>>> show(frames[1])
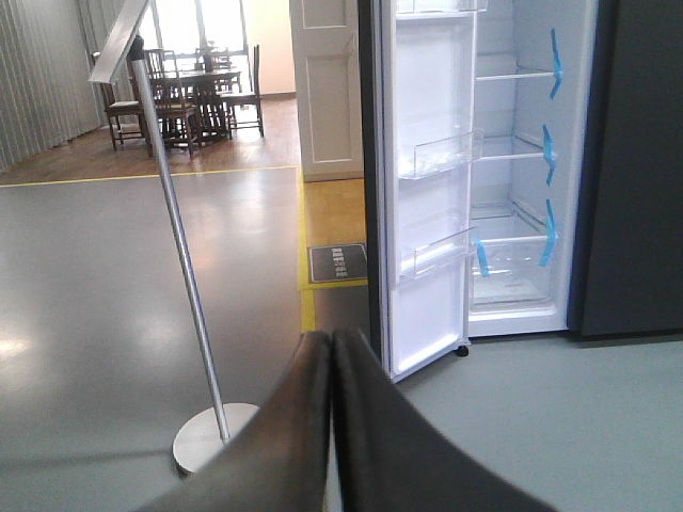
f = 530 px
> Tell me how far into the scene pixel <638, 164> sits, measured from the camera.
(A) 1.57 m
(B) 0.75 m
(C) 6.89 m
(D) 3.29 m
A
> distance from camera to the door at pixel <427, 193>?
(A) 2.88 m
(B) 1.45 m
B
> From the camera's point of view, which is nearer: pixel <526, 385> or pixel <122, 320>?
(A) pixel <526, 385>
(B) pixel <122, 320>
A
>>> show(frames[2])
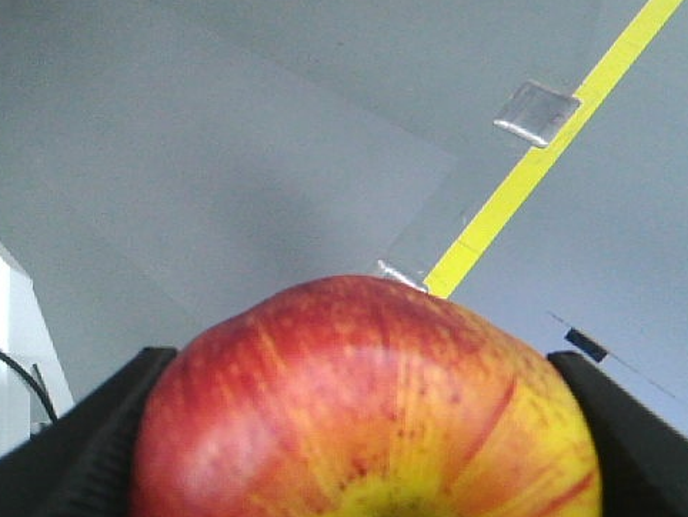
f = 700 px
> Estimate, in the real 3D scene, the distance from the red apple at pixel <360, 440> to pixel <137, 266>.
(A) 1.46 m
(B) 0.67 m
A
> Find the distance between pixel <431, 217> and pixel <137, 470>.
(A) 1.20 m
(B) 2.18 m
A
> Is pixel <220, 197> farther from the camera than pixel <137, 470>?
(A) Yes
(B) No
A
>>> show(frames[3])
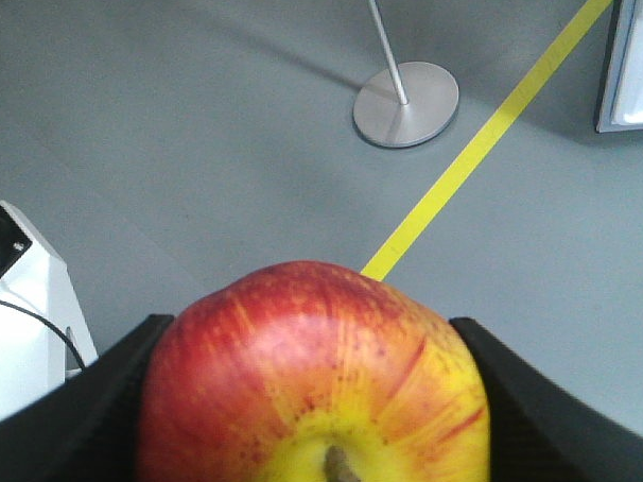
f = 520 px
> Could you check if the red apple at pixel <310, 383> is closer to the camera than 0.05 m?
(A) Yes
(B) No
B
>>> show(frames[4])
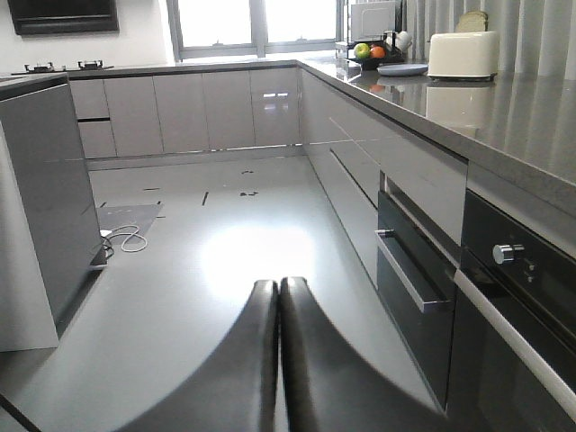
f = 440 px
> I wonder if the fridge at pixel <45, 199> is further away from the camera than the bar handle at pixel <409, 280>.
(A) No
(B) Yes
B
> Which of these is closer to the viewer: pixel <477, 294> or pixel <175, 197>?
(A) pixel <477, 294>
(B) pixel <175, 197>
A
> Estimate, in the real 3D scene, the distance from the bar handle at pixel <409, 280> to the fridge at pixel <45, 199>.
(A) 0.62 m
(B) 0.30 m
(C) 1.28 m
C
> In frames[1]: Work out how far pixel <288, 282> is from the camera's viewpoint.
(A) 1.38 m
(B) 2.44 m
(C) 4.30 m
B
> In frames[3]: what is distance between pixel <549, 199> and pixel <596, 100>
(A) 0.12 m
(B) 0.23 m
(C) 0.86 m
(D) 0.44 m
B
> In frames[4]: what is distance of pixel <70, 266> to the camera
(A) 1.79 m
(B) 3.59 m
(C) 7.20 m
A
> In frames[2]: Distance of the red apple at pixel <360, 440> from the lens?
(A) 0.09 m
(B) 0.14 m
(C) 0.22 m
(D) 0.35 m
A
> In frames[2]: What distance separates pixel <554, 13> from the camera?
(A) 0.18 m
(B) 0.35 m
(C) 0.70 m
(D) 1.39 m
D
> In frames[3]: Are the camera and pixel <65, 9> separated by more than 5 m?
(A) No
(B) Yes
A
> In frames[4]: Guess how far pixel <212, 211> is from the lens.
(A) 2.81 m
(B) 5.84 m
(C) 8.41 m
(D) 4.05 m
A
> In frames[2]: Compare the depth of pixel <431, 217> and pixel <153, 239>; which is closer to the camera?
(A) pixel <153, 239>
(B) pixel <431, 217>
B
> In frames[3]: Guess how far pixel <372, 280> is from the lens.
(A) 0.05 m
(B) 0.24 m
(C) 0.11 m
C
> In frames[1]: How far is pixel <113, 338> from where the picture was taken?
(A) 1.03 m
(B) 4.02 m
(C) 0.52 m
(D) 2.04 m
D
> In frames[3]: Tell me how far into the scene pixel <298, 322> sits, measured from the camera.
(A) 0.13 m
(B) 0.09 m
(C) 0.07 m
B
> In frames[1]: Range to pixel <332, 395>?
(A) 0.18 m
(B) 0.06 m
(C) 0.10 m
C
